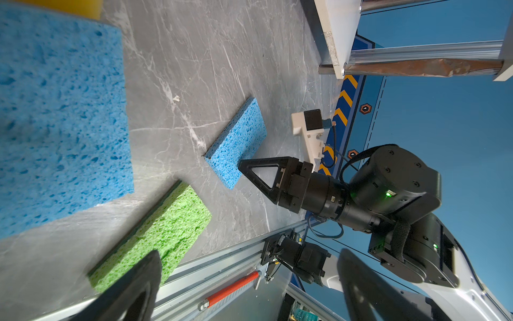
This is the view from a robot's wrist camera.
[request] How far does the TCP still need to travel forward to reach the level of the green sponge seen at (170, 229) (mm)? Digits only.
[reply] 89
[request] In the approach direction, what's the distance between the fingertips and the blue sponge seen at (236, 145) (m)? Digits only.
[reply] 0.188
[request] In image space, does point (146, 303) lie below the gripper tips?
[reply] yes
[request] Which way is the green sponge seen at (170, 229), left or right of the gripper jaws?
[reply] left
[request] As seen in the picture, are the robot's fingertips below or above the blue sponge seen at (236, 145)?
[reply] below
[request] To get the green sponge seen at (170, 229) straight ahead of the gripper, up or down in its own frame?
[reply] down
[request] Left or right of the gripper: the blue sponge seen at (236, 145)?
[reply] left
